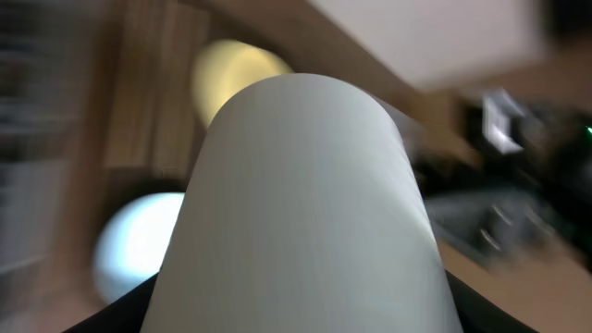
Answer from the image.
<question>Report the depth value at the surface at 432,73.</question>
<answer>89.9 cm</answer>
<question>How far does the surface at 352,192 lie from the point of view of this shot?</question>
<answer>7.0 cm</answer>
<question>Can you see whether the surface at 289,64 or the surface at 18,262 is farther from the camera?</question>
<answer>the surface at 289,64</answer>
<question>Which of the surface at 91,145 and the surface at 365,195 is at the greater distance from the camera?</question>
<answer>the surface at 91,145</answer>
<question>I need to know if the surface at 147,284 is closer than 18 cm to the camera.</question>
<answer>yes</answer>
